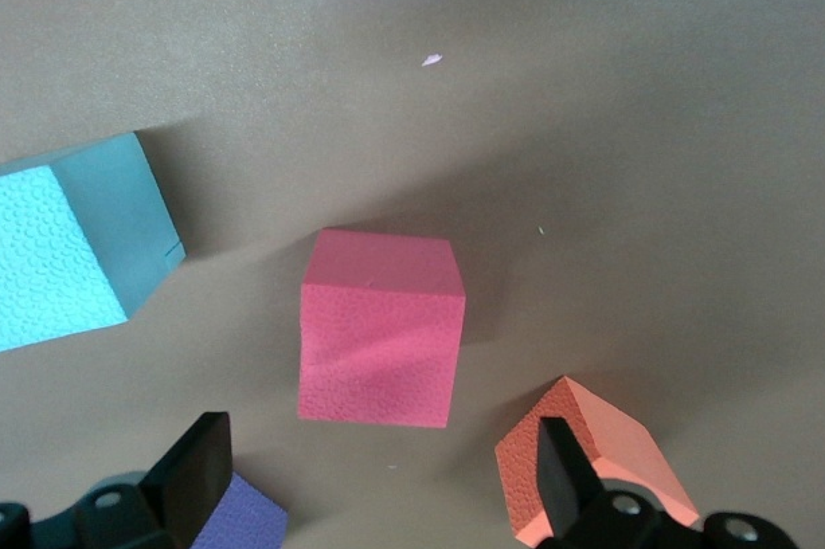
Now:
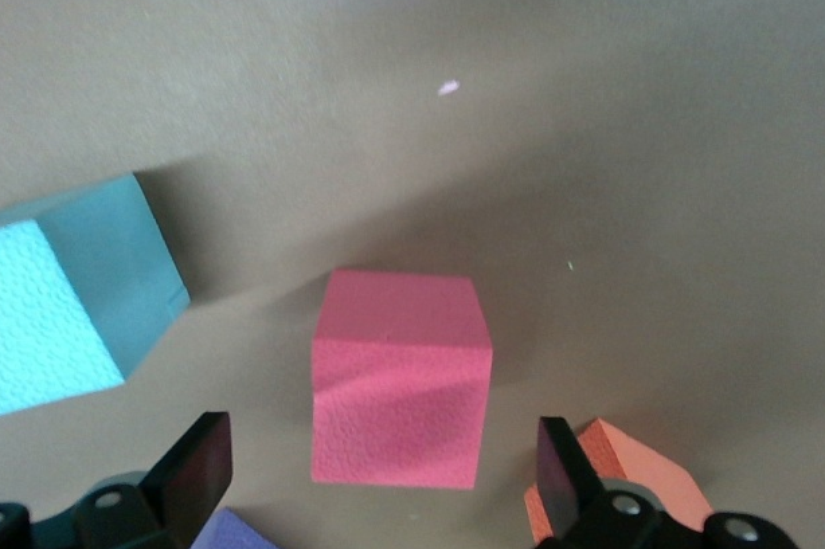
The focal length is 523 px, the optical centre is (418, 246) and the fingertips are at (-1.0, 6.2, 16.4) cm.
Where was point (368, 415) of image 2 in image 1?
[351, 356]
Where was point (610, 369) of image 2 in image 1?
[576, 329]
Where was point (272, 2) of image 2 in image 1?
out of view
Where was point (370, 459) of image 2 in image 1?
[352, 398]
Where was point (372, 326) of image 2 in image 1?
[357, 276]
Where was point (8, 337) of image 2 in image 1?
[20, 275]
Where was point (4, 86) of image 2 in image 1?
[12, 44]
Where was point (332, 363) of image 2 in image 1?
[319, 306]
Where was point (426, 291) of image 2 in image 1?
[407, 250]
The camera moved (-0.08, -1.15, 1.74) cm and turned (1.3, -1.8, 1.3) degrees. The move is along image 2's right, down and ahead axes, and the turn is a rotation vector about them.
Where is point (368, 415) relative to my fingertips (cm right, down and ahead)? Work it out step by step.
Same point in image 1: (351, 356)
Lens distortion: small
Corrected for the turn = (351, 356) rotated by (-1.3, 1.8, -1.3) degrees = (370, 369)
Disparity in y = 369 - 415 = -46 px
Pixels from centre = 369 - 246 = 123 px
Depth = (focal length * move down - pixels from centre * move ahead) / disparity = (523 * (-1.15) - 123 * 1.74) / (-46) = (-601.45 - 214.02) / (-46) = -815.47 / (-46) = 17.7 cm
Right of the camera = (x - centre x) * depth / focal length = (368 - 418) * 17.7 / 523 = -1.7 cm
Down from the camera = (y - centre y) * depth / focal length = (415 - 246) * 17.7 / 523 = 5.7 cm
From the fingertips = (right, down, depth) - fingertips = (-1.7, 5.7, 17.7) - (-1.0, 6.2, 16.4) = (-0.7, -0.5, 1.3) cm
Is that point where the fingertips would close? maybe
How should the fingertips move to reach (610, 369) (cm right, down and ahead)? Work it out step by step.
Same point in image 1: (576, 329)
Lens distortion: small
Corrected for the turn = (576, 329) rotated by (-1.3, 1.8, -1.3) degrees = (597, 338)
Disparity in y = 338 - 369 = -31 px
Pixels from centre = 338 - 246 = 92 px
Depth = (focal length * move down - pixels from centre * move ahead) / disparity = (523 * (-1.15) - 92 * 1.74) / (-31) = (-601.45 - 160.08) / (-31) = -761.53 / (-31) = 24.6 cm
Right of the camera = (x - centre x) * depth / focal length = (610 - 418) * 24.6 / 523 = 9.0 cm
Down from the camera = (y - centre y) * depth / focal length = (369 - 246) * 24.6 / 523 = 5.8 cm
From the fingertips = (right, down, depth) - fingertips = (9.0, 5.8, 24.6) - (-1.0, 6.2, 16.4) = (10.0, -0.4, 8.2) cm
Is that point where the fingertips would close? no
